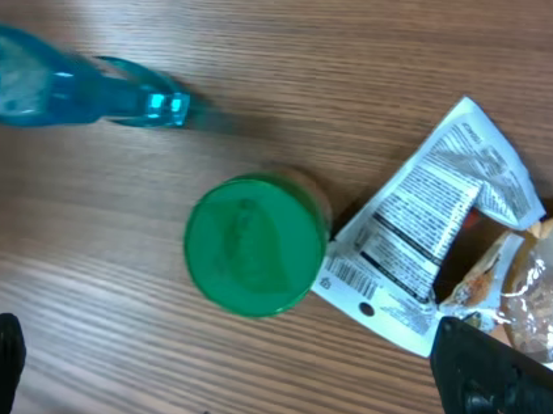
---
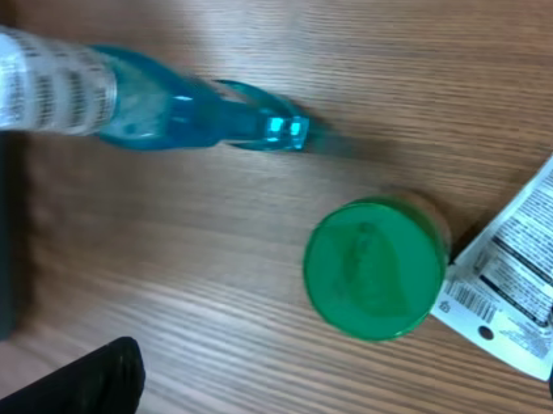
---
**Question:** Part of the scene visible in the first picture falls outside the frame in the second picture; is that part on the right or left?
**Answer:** right

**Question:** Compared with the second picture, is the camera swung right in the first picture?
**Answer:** yes

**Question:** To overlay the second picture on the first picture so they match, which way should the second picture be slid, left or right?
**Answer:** left

